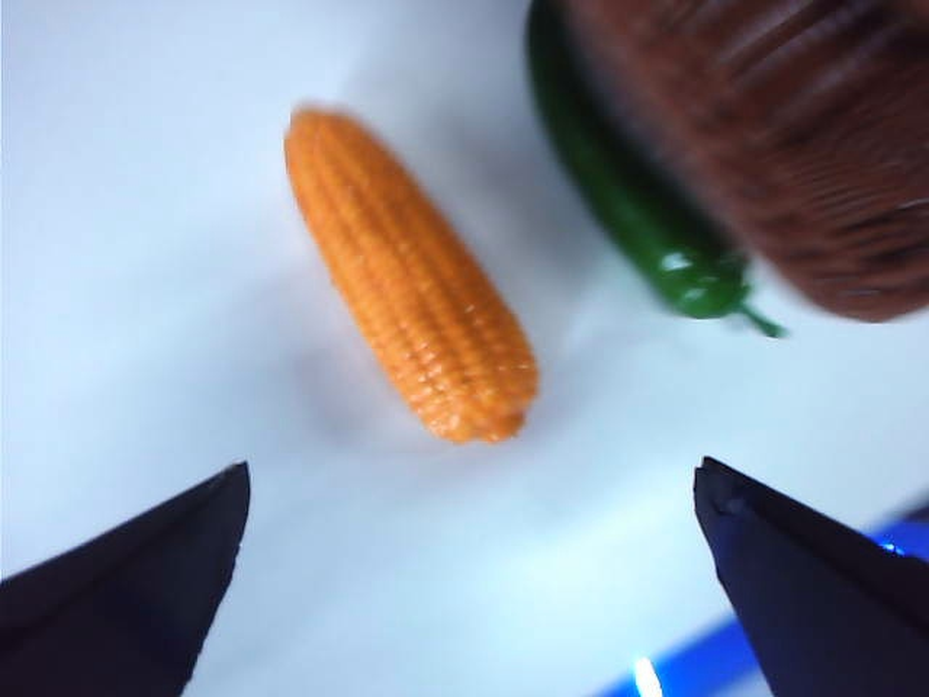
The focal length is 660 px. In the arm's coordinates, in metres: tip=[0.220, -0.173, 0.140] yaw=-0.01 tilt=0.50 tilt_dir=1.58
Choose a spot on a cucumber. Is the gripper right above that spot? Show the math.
Cucumber: pixel (623, 198)
Going straight down, the gripper lands at: (481, 464)
Offset right in the picture ≈ 0.053 m
Offset up in the picture ≈ 0.095 m
Picture right, in the arm's axes = (cos(yaw), sin(yaw)) = (cos(-0.01), sin(-0.01)) = (1.000, -0.010)
Picture up, in the arm's axes = (-sin(yaw), cos(yaw)) = (0.010, 1.000)
Move = offset right · picture right + offset up · picture up = 0.053 · (1.000, -0.010) + 0.095 · (0.010, 1.000) = (0.054, 0.094) m
New position = tip + move = (0.220, -0.173) + (0.054, 0.094) = (0.274, -0.079) m
Length of the move = √(0.054² + 0.094²) = 0.108 m
Lined up (within 0.02 m)? 0.108 ≥ 0.02, so no
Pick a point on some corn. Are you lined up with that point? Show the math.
Corn: pixel (410, 275)
Going straight down, the gripper lands at: (481, 464)
Offset right in the picture ≈ -0.021 m
Offset up in the picture ≈ 0.061 m
Picture right, in the arm's axes = (cos(yaw), sin(yaw)) = (cos(-0.01), sin(-0.01)) = (1.000, -0.010)
Picture up, in the arm's axes = (-sin(yaw), cos(yaw)) = (0.010, 1.000)
Move = offset right · picture right + offset up · picture up = -0.021 · (1.000, -0.010) + 0.061 · (0.010, 1.000) = (-0.020, 0.061) m
New position = tip + move = (0.220, -0.173) + (-0.020, 0.061) = (0.200, -0.112) m
Length of the move = √((-0.020)² + 0.061²) = 0.064 m
Lined up (within 0.02 m)? 0.064 ≥ 0.02, so no
